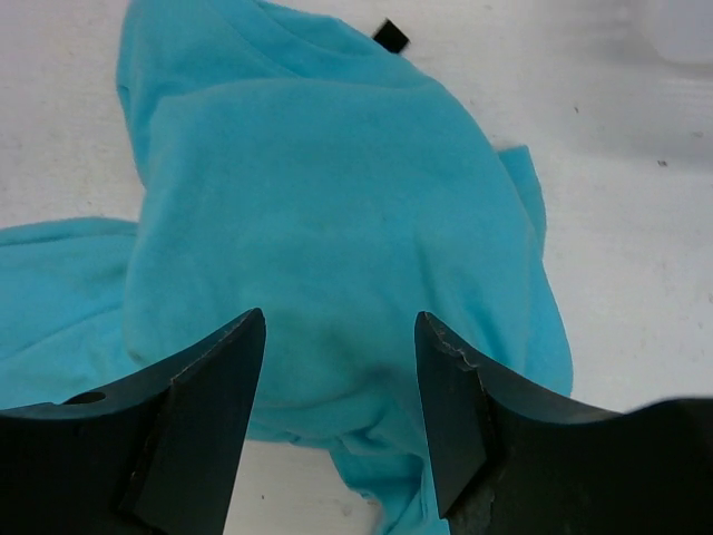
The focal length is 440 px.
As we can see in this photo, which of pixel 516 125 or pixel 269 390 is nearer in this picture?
pixel 269 390

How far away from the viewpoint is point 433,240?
0.607 feet

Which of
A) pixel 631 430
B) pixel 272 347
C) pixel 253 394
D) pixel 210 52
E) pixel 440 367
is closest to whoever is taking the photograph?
pixel 631 430

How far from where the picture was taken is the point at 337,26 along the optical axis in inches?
8.51

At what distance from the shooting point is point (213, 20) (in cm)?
21.0

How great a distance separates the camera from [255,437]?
9.17 inches

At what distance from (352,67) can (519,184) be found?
0.100 meters

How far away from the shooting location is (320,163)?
19.1 centimetres

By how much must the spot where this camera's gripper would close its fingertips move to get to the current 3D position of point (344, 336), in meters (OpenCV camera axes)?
(0.001, 0.009, 0.030)

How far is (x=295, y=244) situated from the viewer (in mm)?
189

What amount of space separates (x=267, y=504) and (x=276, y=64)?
0.777 ft

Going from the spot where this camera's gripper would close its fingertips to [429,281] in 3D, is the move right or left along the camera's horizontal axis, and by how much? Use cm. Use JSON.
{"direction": "right", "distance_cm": 3.6}

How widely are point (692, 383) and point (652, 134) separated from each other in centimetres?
13.1

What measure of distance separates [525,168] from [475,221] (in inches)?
1.94

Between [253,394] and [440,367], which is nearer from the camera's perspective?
[440,367]

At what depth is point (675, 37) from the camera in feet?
0.703

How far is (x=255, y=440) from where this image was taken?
0.238 metres

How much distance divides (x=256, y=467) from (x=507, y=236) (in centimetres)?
18.3

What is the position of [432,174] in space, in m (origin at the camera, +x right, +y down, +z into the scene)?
(0.033, -0.044, 0.192)

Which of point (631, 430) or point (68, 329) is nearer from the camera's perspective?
point (631, 430)

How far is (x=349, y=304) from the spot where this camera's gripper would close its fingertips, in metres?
0.033

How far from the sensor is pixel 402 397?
183 mm

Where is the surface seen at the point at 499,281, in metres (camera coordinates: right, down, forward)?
(0.058, 0.003, 0.178)

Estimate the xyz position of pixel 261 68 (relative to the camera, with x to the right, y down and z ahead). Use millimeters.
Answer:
(-47, -102, 215)

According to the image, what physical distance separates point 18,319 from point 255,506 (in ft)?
0.539

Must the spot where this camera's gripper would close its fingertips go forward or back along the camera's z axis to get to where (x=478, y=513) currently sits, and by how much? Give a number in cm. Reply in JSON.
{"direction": "back", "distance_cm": 7.0}

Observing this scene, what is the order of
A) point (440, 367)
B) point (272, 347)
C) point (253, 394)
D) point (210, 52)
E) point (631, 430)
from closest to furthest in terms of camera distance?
point (631, 430) < point (440, 367) < point (253, 394) < point (272, 347) < point (210, 52)
